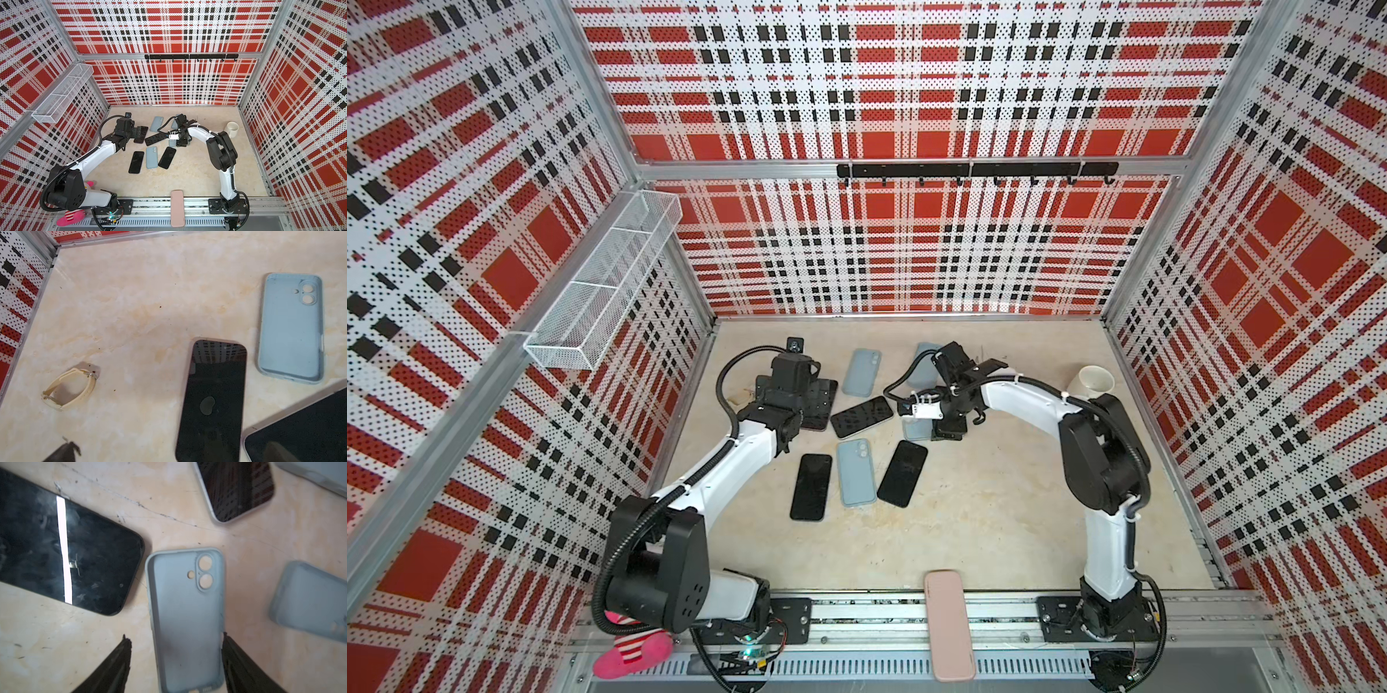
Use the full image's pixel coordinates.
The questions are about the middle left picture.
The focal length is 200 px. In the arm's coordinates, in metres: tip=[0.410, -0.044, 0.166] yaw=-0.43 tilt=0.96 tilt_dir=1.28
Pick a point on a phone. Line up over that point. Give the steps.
Phone: pixel (213, 409)
Where the gripper would land: (192, 455)
Gap right in the picture ~ 0.027 m
Gap up in the picture ~ 0.047 m
Picture right, in the arm's axes = (cos(yaw), sin(yaw)) = (cos(-0.43), sin(-0.43)) = (0.909, -0.417)
Picture up, in the arm's axes = (-sin(yaw), cos(yaw)) = (0.417, 0.909)
Move = gap right * picture right + gap up * picture up = 0.027 * (0.909, -0.417) + 0.047 * (0.417, 0.909) = (0.044, 0.031) m
New position = tip + move = (0.410, -0.044) + (0.044, 0.031) = (0.454, -0.013) m
Length of the move = sqrt(0.044**2 + 0.031**2) = 0.054 m
Lined up to begin with (within 0.02 m)? 0.054 >= 0.02, so no
